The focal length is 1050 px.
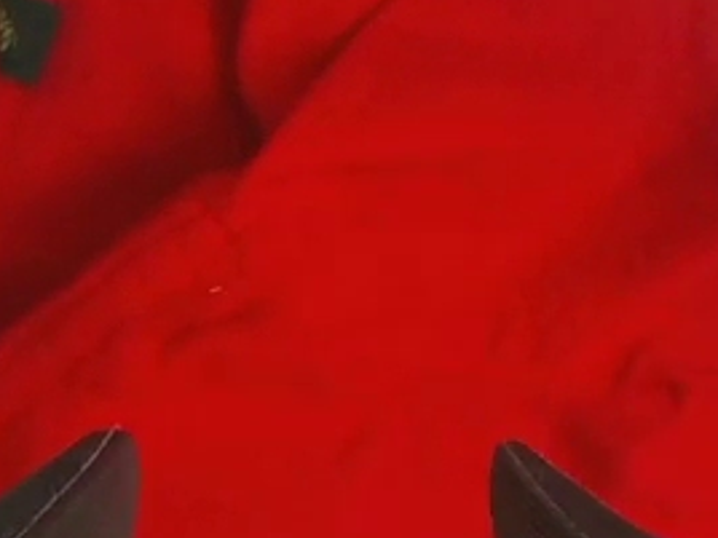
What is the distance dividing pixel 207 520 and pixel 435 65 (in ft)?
0.40

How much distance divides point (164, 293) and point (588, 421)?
0.18 metres

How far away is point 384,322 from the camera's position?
0.891 ft

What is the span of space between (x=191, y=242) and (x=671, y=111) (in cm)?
17.1

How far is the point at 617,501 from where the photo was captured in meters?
0.36

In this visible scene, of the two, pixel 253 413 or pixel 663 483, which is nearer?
pixel 253 413

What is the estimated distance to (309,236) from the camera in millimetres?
243

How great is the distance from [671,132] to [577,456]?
0.350 feet

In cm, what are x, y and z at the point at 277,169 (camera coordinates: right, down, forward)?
(-1.7, -2.0, 22.0)

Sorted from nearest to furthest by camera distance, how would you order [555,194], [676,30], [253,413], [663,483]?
[253,413] < [555,194] < [676,30] < [663,483]

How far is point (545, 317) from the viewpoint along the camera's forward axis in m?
0.31

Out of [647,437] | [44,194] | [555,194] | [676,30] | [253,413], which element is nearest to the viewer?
[44,194]

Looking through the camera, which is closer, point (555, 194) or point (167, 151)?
point (167, 151)

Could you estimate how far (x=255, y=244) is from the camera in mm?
227

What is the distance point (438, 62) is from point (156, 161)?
0.07 m

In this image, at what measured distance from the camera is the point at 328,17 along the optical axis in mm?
229

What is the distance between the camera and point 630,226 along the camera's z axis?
0.32 meters

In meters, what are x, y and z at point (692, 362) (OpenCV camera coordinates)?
(0.121, 0.034, 0.385)

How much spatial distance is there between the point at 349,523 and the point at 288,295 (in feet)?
0.25

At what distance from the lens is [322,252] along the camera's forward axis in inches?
9.76

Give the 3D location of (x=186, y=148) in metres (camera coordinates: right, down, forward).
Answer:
(-0.036, -0.025, 0.220)

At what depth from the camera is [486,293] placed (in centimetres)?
29.4

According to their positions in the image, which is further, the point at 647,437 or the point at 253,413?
the point at 647,437
